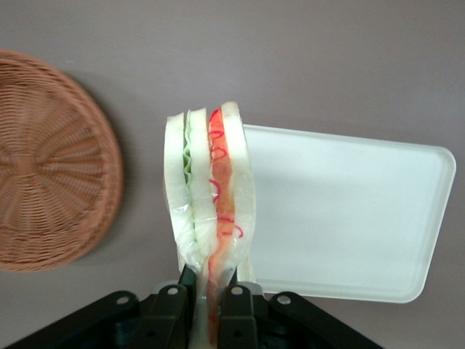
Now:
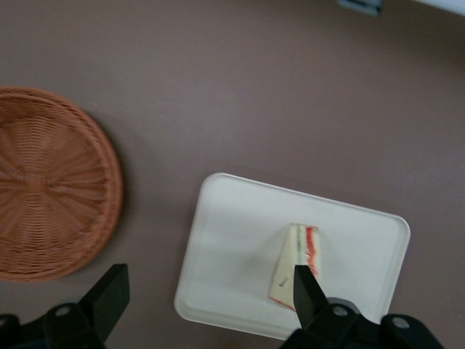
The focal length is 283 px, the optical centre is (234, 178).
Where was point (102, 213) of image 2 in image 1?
[104, 187]
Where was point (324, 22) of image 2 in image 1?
out of view
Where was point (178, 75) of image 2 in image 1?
[163, 12]
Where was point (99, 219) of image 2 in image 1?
[102, 194]
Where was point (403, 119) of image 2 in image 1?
[443, 27]
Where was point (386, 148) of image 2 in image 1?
[423, 68]
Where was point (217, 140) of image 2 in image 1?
[221, 86]
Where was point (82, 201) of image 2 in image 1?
[80, 176]
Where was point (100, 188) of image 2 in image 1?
[97, 160]
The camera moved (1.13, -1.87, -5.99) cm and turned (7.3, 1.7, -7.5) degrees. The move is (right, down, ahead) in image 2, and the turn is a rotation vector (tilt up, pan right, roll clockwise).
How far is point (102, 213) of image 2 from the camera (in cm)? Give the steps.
Same point in image 1: (104, 187)
Lens distortion: small
Corrected for the turn = (104, 187) rotated by (-7.3, -1.7, 7.5) degrees = (90, 206)
Disparity in x = 90 - 102 = -12 px
Pixels from centre = 90 - 234 = -144 px
Depth = (focal length * move right - pixels from centre * move ahead) / disparity = (283 * 1.13 - (-144) * (-5.99)) / (-12) = (319.79 - 862.56) / (-12) = -542.77 / (-12) = 45.2 cm
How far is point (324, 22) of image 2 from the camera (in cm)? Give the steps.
Same point in image 1: out of view, so can't triangulate
Depth by eye ~ 47.6 cm
